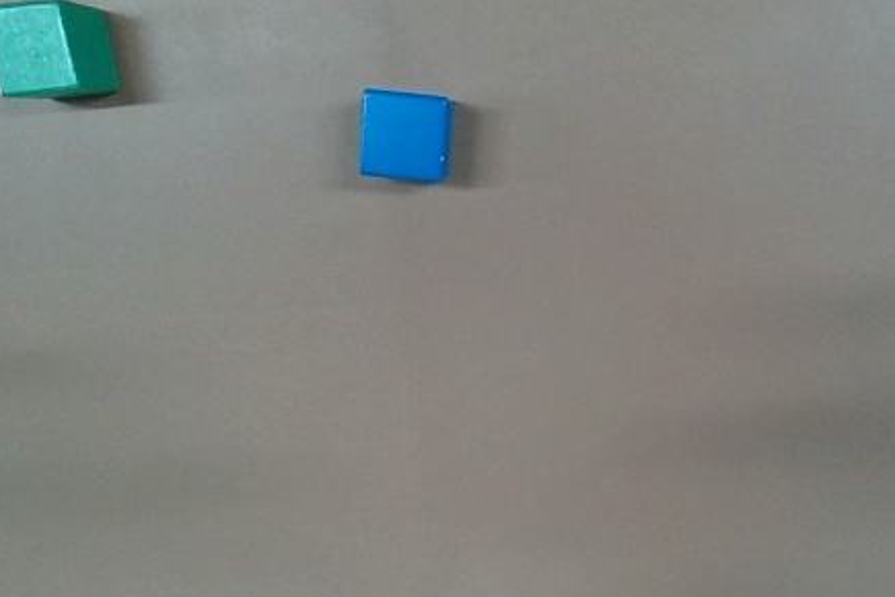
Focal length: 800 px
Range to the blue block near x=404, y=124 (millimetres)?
around 460 millimetres
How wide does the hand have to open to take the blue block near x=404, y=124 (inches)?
around 2.0 inches
